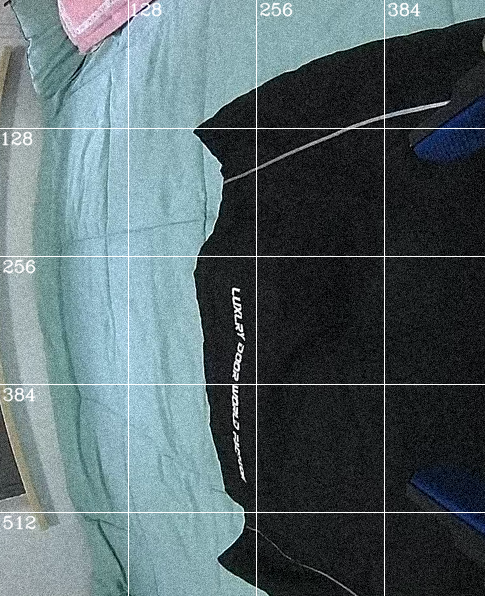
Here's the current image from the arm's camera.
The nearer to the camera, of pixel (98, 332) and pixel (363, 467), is pixel (363, 467).
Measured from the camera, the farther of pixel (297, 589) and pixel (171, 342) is pixel (171, 342).
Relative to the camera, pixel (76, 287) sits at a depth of 87.2 cm.
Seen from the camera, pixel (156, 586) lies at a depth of 81.3 cm.
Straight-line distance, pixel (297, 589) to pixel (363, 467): 18.9 cm.
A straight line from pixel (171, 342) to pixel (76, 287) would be 39.5 cm long.
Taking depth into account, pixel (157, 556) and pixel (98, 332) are 54.8 cm apart.
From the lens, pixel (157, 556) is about 78.3 cm away.
